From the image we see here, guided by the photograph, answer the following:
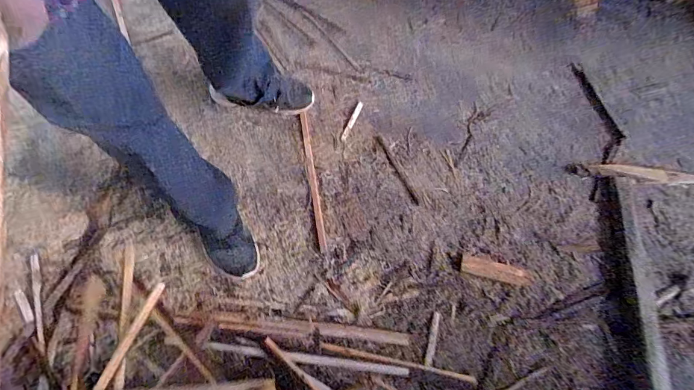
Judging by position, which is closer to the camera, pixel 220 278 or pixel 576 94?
pixel 220 278

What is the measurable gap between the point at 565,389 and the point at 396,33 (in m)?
1.031

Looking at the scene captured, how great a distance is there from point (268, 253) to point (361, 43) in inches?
27.65

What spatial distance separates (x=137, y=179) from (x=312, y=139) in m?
0.436

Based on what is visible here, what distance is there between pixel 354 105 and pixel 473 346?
67.1 cm

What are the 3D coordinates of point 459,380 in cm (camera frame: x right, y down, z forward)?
(22.9, 38.0, 76.5)

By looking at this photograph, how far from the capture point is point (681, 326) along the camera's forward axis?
2.686 ft

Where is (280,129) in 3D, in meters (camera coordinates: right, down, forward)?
(-0.177, -0.176, 0.998)

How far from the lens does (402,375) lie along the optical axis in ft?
2.492

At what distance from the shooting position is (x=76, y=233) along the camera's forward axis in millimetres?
832

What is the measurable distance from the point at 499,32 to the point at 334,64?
541 millimetres

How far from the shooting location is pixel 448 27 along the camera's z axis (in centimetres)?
120.5

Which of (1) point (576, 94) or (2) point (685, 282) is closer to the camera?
(2) point (685, 282)

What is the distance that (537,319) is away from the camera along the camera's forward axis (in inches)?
32.47

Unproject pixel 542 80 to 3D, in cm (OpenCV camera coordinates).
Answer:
(60.5, -35.5, 115.9)

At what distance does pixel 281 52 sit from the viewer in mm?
1105

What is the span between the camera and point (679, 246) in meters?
0.861

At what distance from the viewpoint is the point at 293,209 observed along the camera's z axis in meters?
0.903

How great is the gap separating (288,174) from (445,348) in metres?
0.539

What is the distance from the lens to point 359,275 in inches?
33.12

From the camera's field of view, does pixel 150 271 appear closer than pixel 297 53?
Yes

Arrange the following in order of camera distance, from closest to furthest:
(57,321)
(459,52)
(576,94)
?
(57,321), (576,94), (459,52)

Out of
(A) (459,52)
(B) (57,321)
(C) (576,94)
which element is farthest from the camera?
(A) (459,52)
